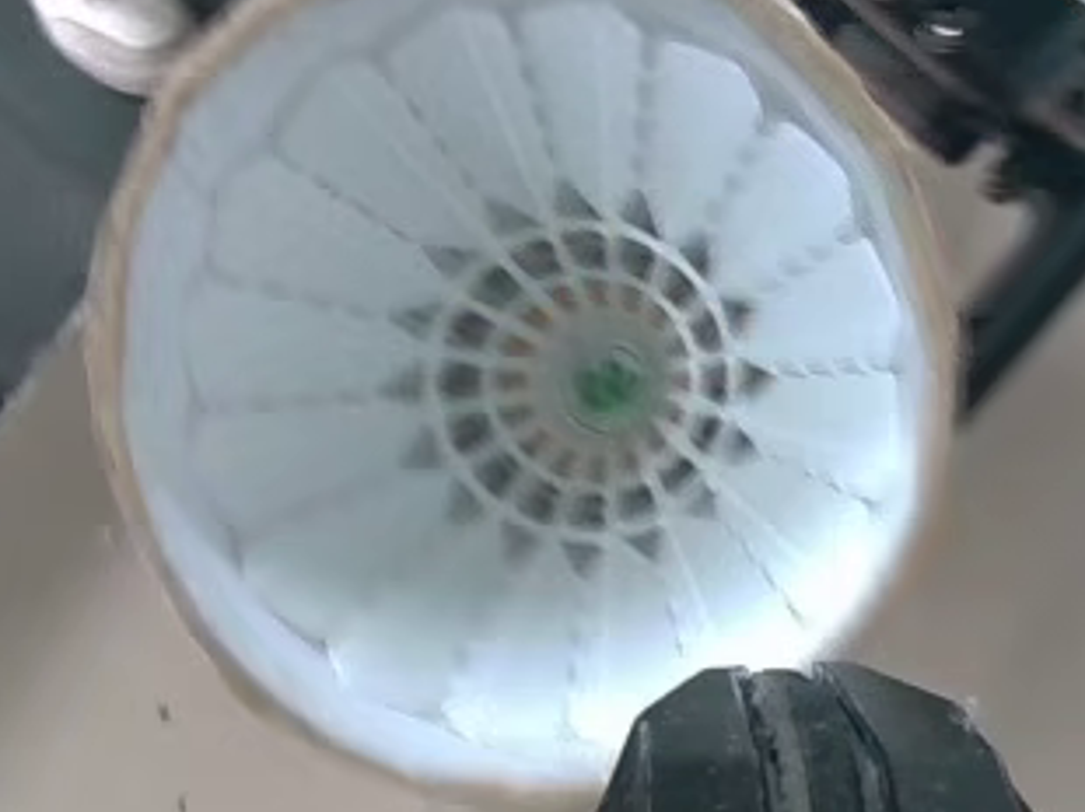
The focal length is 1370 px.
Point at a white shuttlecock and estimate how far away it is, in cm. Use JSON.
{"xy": [558, 393], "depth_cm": 14.2}
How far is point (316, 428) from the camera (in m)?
0.129
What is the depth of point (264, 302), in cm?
12.1
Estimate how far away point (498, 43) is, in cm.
11.5
